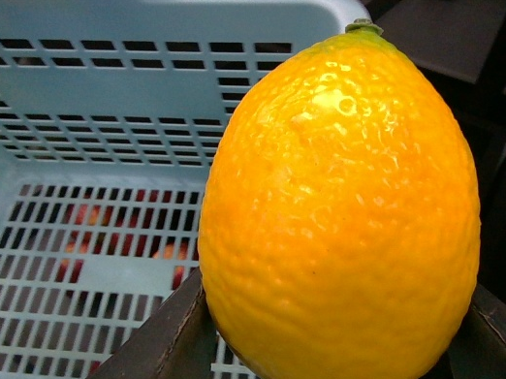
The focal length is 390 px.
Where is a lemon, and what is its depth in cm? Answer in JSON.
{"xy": [340, 216], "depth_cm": 6.4}
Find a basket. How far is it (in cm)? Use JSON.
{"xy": [120, 73], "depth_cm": 27.3}
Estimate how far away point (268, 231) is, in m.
0.066
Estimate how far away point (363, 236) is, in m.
0.064
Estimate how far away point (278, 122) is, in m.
0.070
